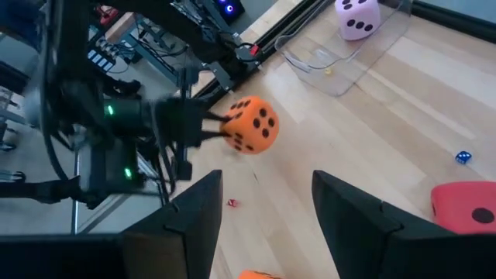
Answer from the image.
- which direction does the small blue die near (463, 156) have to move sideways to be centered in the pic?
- Left
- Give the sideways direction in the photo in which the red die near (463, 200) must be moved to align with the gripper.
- Left
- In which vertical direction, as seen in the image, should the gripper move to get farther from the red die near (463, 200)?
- Up
